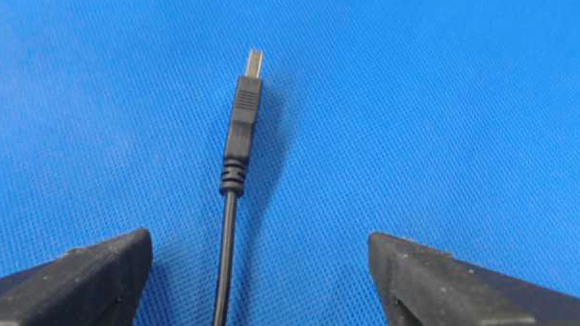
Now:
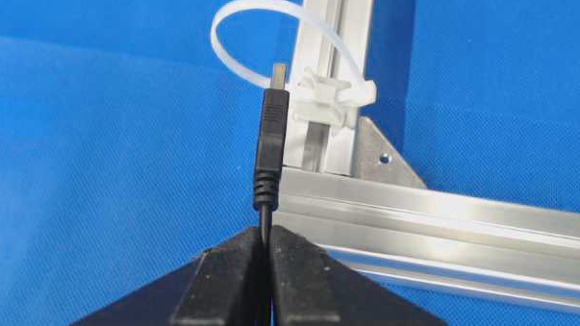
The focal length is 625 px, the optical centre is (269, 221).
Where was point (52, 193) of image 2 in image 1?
out of view
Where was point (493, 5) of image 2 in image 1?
out of view
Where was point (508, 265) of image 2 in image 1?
out of view
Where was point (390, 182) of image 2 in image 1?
out of view
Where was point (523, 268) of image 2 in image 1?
out of view
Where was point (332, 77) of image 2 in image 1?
out of view
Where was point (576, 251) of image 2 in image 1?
out of view
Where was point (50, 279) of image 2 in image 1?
out of view
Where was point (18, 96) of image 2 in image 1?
out of view
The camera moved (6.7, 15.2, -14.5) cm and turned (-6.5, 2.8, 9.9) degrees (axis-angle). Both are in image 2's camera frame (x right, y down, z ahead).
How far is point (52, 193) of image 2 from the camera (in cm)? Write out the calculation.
Match in image 1: out of view, so can't triangulate
Estimated depth ≈ 25.6 cm
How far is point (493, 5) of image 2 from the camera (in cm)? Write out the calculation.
Match in image 1: out of view, so can't triangulate
Estimated depth ≈ 30.3 cm
